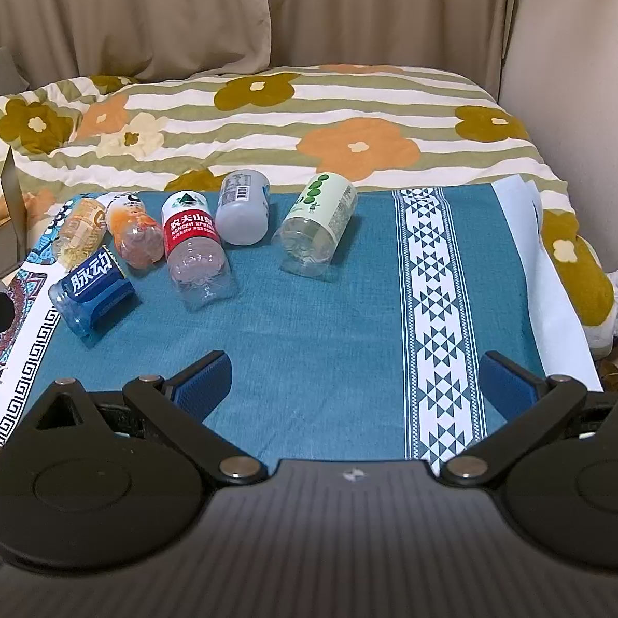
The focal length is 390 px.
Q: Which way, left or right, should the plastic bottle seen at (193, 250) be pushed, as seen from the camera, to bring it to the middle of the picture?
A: right
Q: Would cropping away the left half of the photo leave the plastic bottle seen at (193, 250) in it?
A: no
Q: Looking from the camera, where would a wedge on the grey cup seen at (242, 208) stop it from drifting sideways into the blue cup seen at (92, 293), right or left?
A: left
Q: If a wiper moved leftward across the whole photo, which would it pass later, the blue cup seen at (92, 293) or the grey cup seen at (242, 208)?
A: the blue cup
